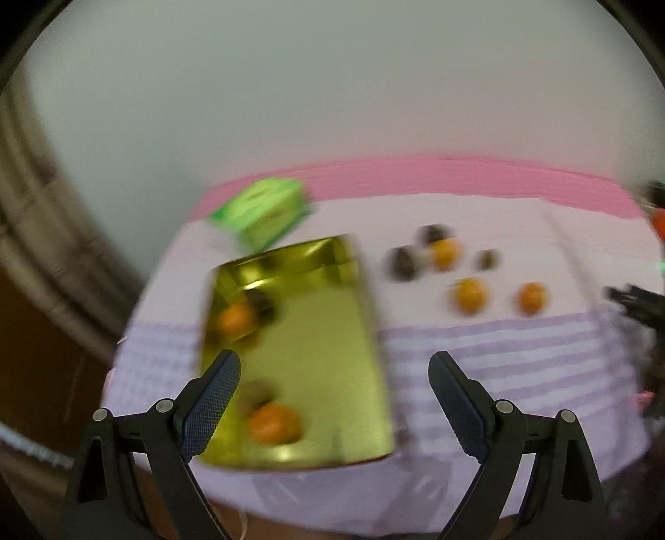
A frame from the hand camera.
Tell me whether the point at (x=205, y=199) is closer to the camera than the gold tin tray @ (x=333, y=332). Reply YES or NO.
NO.
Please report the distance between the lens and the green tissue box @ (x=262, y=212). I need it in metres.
Approximately 0.337 metres.
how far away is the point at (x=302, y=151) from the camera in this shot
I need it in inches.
Approximately 19.8 inches.
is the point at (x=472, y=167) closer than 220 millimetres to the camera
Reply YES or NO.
NO.
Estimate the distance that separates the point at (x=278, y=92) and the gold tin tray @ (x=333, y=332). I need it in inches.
Approximately 18.0 inches.
